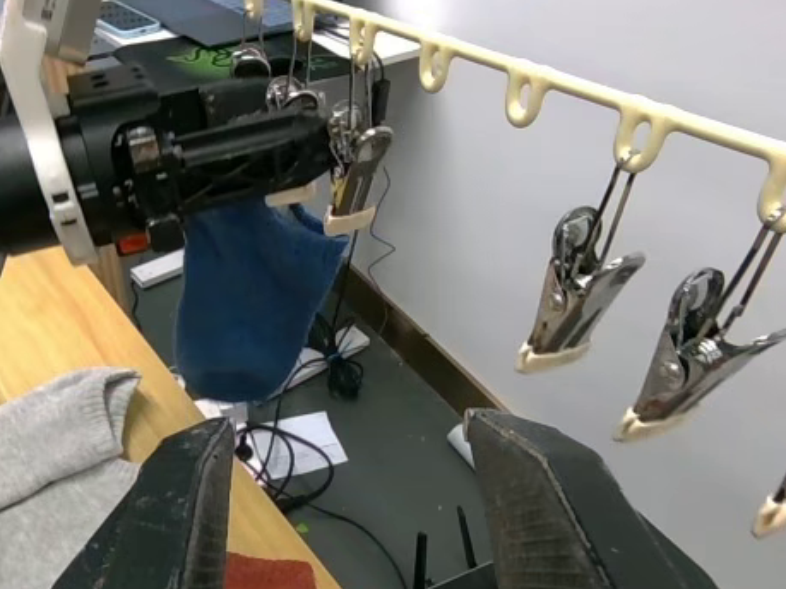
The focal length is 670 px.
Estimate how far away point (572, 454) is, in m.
0.079
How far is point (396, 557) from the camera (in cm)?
108.5
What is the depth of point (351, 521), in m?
1.131
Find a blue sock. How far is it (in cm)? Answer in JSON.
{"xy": [262, 264], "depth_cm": 31.1}
